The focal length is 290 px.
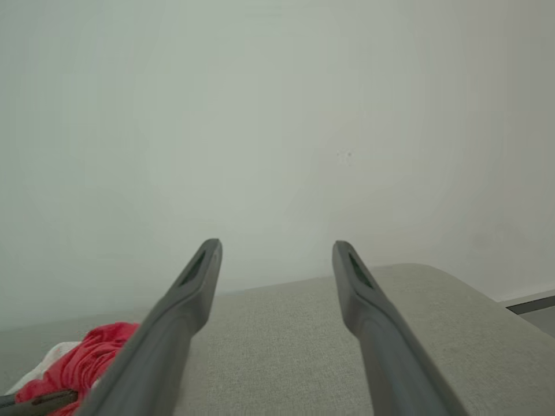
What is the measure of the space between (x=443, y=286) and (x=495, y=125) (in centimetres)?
45.4

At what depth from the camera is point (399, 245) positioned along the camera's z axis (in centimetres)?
69.1

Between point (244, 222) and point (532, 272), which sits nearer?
point (244, 222)

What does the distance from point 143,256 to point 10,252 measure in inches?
11.15

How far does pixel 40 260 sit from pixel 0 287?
0.118 meters

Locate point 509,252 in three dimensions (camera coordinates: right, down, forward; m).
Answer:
(0.613, 0.119, 0.733)

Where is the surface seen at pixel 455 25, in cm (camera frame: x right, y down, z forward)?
(37.7, -38.7, 58.3)

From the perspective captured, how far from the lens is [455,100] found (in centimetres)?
62.1

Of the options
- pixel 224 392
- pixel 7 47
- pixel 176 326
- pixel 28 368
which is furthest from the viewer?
pixel 7 47

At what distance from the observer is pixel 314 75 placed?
0.581 m

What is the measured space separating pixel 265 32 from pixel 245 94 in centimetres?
12.4

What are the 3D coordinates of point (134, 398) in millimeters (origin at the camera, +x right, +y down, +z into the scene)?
(-29, 39, 56)

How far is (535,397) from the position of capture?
233 mm

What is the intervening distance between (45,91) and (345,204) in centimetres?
65.6

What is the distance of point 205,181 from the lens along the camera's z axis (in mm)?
609

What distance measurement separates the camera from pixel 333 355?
303mm

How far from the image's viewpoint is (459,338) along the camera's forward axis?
312mm

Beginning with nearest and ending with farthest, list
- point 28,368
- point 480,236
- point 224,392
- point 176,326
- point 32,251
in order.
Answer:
point 176,326 < point 224,392 < point 28,368 < point 32,251 < point 480,236

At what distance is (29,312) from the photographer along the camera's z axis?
63.7 centimetres

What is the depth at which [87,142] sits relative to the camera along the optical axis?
1.866ft

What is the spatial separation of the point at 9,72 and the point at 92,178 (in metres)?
0.247

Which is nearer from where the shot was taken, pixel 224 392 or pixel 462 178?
pixel 224 392

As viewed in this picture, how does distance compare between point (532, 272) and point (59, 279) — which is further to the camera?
point (532, 272)
